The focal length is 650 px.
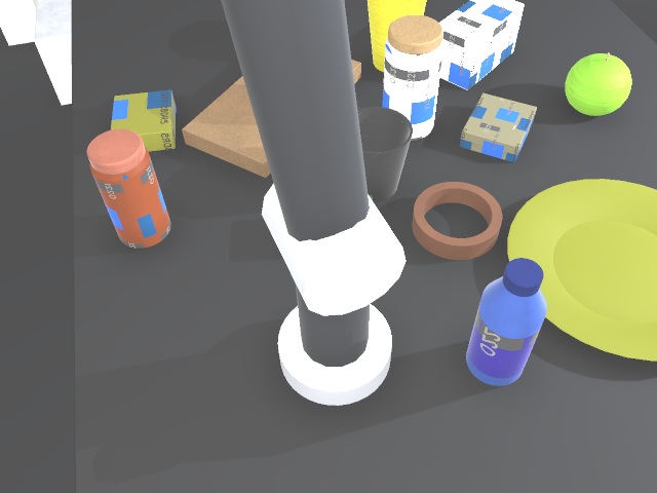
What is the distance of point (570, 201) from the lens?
74.2 centimetres

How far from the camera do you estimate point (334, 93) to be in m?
0.36

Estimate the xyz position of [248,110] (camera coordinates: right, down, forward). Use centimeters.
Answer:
(-10.4, -17.8, 84.4)

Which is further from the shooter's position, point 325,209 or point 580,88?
point 580,88

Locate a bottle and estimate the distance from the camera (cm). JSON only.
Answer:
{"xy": [507, 324], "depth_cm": 53.5}

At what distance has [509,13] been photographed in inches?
34.69

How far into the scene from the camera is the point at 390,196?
2.528ft

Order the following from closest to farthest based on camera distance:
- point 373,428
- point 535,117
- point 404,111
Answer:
point 373,428 < point 404,111 < point 535,117

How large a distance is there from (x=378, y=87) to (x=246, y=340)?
438mm

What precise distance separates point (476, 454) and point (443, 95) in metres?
0.51

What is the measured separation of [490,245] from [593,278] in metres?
0.11

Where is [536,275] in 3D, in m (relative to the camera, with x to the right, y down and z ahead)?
(0.166, 0.023, 0.517)

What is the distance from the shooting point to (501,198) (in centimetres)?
76.5

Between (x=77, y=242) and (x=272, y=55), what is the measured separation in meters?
0.49

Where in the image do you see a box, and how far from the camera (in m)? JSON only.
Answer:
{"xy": [147, 117], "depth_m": 0.833}

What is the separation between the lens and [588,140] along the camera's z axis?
0.83m

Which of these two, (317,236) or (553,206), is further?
(553,206)

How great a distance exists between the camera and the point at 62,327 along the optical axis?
1.56 metres

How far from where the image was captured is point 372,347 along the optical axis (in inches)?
23.61
